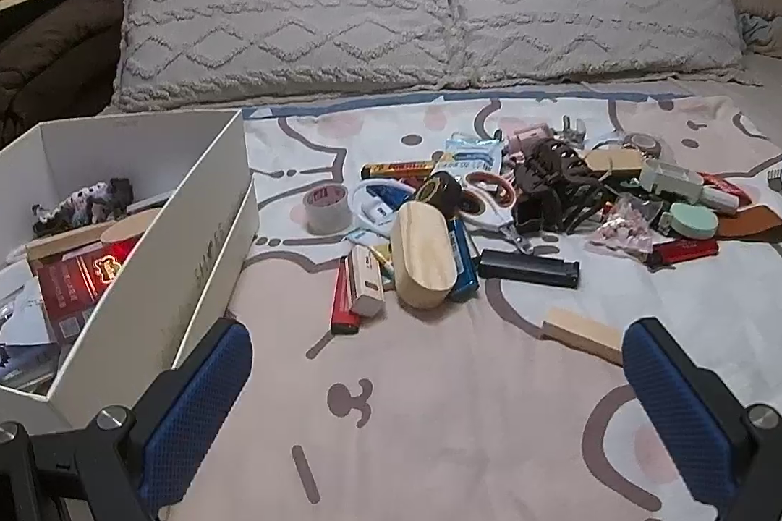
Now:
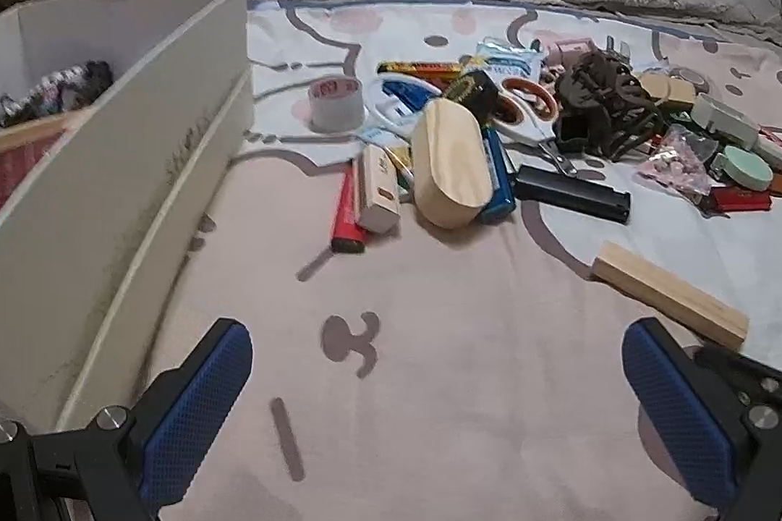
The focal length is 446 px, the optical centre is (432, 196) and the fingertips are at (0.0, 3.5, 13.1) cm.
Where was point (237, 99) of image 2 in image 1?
[245, 209]
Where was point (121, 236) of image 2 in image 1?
[167, 329]
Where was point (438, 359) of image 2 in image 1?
[418, 410]
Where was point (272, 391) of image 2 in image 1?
[293, 440]
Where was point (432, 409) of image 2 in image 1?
[413, 448]
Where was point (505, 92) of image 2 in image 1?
[468, 187]
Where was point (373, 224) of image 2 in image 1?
[363, 310]
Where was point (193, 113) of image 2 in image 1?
[212, 228]
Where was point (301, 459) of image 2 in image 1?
[316, 487]
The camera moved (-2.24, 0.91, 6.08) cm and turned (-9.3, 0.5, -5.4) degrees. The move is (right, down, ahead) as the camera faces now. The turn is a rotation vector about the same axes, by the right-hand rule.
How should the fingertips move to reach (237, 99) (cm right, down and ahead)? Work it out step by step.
Match in image 1: (245, 209)
Lens distortion: too large to triangulate
Estimated depth ≈ 29.6 cm
Right of the camera ≈ -14.1 cm
Down from the camera ≈ -7.0 cm
From the fingertips = (right, down, depth) - fingertips = (-14.1, -7.0, 29.6) - (0.0, 3.5, 13.1) = (-14.1, -10.5, 16.5) cm
Between the fingers? no
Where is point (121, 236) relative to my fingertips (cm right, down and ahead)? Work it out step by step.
Match in image 1: (167, 329)
Lens distortion: large, but it has little effect on this depth
Corrected for the turn = (167, 329) rotated by (9.3, -0.5, 5.4) degrees = (162, 229)
Parallax in x = 162 - 121 = 41 px
Pixels from centre = 162 - 432 = -270 px
Depth = (focal length · move right - pixels from centre · move ahead) / parallax = (446 · (-2.24) - (-270) · 6.08) / 41 = (-999.04 - (-1641.6)) / 41 = 642.56 / 41 = 15.7 cm
Right of the camera ≈ -13.4 cm
Down from the camera ≈ 1.7 cm
From the fingertips = (right, down, depth) - fingertips = (-13.4, 1.7, 15.7) - (0.0, 3.5, 13.1) = (-13.4, -1.8, 2.6) cm
Between the fingers? no
